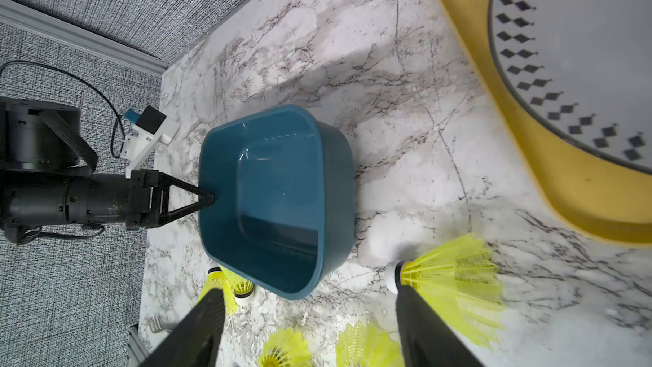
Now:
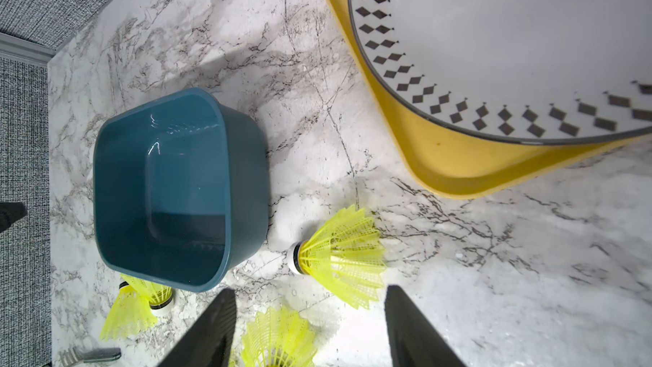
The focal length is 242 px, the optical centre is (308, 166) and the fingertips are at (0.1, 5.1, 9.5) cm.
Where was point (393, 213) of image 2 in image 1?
[517, 248]
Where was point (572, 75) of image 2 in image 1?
out of view
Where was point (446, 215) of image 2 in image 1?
[594, 262]
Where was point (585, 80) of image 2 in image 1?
out of view
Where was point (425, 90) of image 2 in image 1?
[581, 120]
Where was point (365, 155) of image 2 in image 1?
[484, 182]
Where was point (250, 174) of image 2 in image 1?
[341, 189]
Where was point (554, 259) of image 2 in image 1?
out of view
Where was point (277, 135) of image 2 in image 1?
[377, 151]
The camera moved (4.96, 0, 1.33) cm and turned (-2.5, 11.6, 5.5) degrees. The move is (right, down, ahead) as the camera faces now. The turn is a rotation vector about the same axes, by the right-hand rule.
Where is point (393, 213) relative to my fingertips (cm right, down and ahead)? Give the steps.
Match in image 1: (517, 248)
Lens distortion: small
With the camera's turn undone = (517, 248) rotated by (2.5, -11.6, -5.5) degrees = (447, 211)
Shift in x = 447 - 393 = 54 px
Pixels from centre = 447 - 308 = 139 px
Depth = (focal length × move right - pixels from centre × move ahead) / shift = (242 × 4.96 - 139 × 1.33) / 54 = (1200.32 - 184.87) / 54 = 1015.45 / 54 = 18.8 cm
Right of the camera ≈ 6.6 cm
Down from the camera ≈ 3.4 cm
Offset = (right, down, depth) - fingertips = (6.6, 3.4, 18.8) - (0.1, 5.1, 9.5) = (6.5, -1.7, 9.3) cm
Between the fingers? no
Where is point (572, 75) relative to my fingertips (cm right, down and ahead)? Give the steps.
Match in image 1: out of view, so can't triangulate
Estimated depth ≈ 13.4 cm
Right of the camera ≈ 14.7 cm
Down from the camera ≈ -4.7 cm
Offset = (right, down, depth) - fingertips = (14.7, -4.7, 13.4) - (0.1, 5.1, 9.5) = (14.6, -9.8, 3.9) cm
Between the fingers? no
